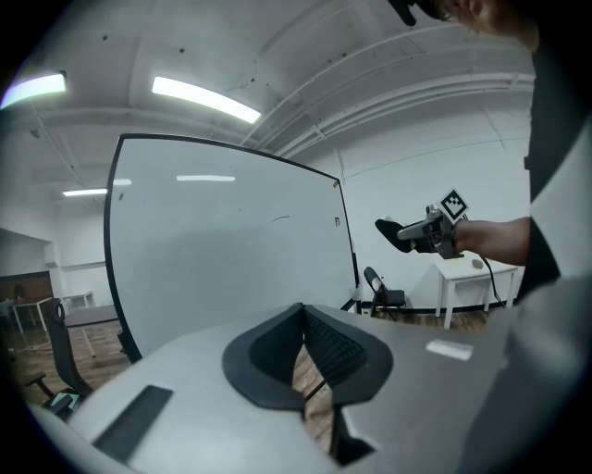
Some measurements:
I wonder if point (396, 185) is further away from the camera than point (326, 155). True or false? False
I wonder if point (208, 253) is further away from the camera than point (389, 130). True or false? False
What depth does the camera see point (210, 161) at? 0.418 m
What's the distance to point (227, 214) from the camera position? 0.448 m
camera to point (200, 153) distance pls 0.393 m
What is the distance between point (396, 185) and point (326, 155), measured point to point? 1.367 m
